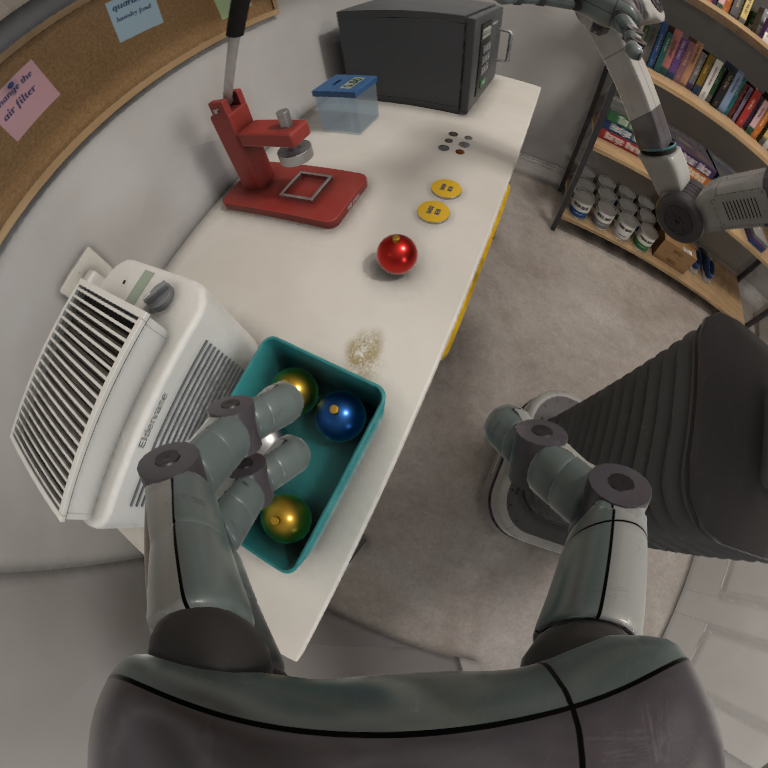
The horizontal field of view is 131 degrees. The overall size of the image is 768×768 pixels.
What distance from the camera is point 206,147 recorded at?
0.468 meters

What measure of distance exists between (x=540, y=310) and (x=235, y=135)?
4.184 feet

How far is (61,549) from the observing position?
411 millimetres

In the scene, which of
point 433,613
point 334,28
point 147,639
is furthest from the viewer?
point 433,613

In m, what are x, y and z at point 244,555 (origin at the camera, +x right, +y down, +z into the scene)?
(-0.181, 0.222, 0.370)

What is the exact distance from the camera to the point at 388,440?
1.328ft

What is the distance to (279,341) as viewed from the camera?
36.7cm

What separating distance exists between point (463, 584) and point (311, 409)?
3.165ft

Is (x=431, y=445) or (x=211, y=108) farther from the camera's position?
(x=431, y=445)

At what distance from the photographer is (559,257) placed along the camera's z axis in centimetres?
137.6

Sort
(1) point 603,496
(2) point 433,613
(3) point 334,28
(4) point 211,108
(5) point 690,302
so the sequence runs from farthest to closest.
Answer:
1. (5) point 690,302
2. (2) point 433,613
3. (3) point 334,28
4. (4) point 211,108
5. (1) point 603,496

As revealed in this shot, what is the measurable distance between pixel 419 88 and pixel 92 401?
0.885 m

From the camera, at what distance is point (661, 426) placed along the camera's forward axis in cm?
34.5

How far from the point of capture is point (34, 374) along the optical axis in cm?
24.8

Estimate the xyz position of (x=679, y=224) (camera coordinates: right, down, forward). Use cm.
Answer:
(51.1, -27.6, 37.2)

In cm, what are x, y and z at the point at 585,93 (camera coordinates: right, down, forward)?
(94.3, -135.9, 94.1)

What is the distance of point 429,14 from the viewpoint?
38.2cm

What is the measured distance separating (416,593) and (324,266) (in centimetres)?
106.9

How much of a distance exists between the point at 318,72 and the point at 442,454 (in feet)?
4.113

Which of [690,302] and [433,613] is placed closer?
[433,613]

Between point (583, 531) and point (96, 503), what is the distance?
1.300 ft

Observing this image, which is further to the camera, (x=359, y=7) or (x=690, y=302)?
(x=690, y=302)

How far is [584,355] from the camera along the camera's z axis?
1224 millimetres
